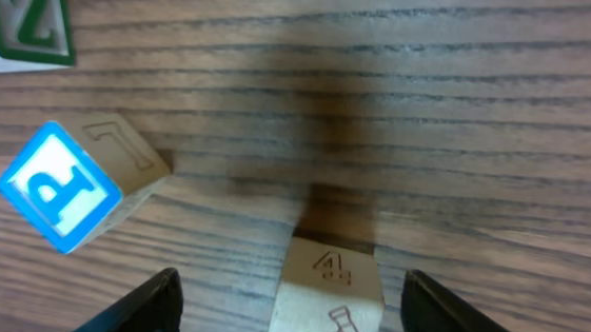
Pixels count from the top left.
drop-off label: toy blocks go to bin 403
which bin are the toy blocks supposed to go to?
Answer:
they go to bin 403.
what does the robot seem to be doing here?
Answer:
it looks like it's picking up or placing a small wooden block.
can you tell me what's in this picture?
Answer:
it's a close-up of a wood-grain surface with a few small blocks with printed markings on it, and dark gripper fingertips at the bottom edge.
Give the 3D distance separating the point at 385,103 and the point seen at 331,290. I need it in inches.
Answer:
2.3
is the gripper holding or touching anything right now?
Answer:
its fingers are on either side of a pale wooden block, but i can't tell if they're actually touching it.
